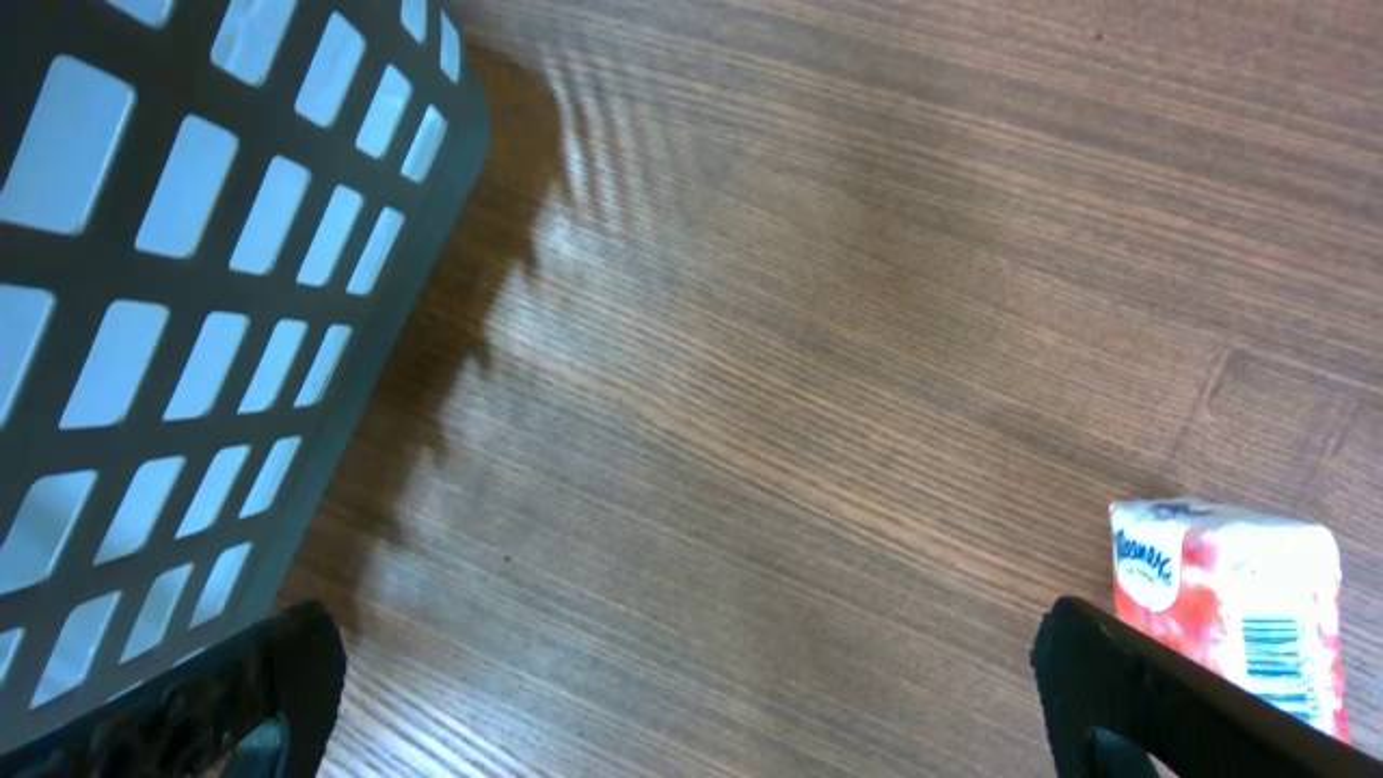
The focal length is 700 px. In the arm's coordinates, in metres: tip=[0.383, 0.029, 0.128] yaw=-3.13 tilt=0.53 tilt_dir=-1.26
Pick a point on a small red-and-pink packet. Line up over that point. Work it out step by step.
Small red-and-pink packet: pixel (1226, 571)
Where the gripper would land: (761, 515)
Error right in the picture ≈ 0.113 m
Error up in the picture ≈ -0.003 m
Picture right, in the arm's axes = (cos(yaw), sin(yaw)) = (cos(-3.13), sin(-3.13)) = (-1.000, -0.012)
Picture up, in the arm's axes = (-sin(yaw), cos(yaw)) = (0.012, -1.000)
Move = error right * picture right + error up * picture up = 0.113 * (-1.000, -0.012) + (-0.003) * (0.012, -1.000) = (-0.113, 0.002) m
Target = tip + move = (0.383, 0.029) + (-0.113, 0.002) = (0.270, 0.031) m
Distance to move = sqrt((-0.113)^2 + 0.002^2) = 0.113 m
Already lined up (within 0.02 m)? 0.113 >= 0.02, so no
